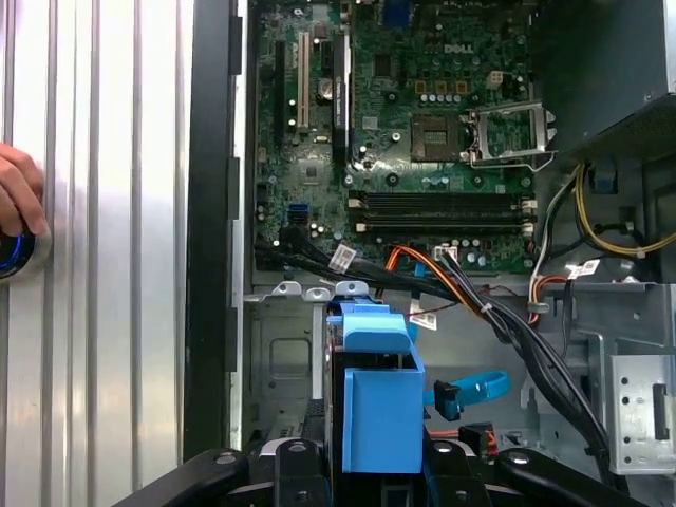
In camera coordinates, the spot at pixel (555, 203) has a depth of 36 centimeters.
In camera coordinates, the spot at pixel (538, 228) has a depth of 37 centimeters.
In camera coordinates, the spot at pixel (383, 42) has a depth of 38 centimeters.
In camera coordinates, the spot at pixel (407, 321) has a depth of 30 centimeters.
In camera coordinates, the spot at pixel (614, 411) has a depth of 21 centimeters.
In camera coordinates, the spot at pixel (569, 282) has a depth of 30 centimeters.
